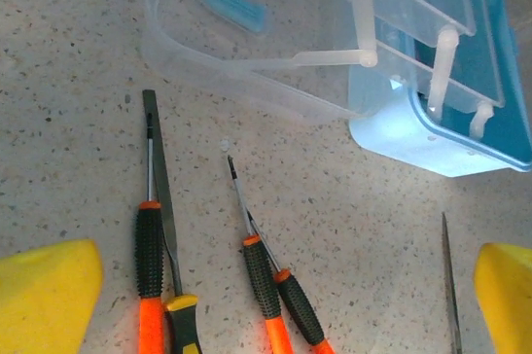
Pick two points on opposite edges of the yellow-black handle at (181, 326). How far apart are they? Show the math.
Physical span ≈ 1.3 cm
Edges: (170, 328), (196, 325)
Span in pixels = √((196 − 170)² + (328 − 325)²) = 26 px
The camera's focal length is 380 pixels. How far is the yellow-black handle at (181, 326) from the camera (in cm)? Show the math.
Distance from the camera = focal length × physical span ÷ span in pixels = 380 × 1.3 ÷ 26 = 19.0 cm
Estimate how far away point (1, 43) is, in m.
0.189
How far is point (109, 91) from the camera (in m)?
0.211
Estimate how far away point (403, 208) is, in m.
0.311
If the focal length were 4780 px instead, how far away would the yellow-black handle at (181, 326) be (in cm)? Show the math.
Distance from the camera = focal length × physical span ÷ span in pixels = 4780 × 1.3 ÷ 26 = 239.0 cm
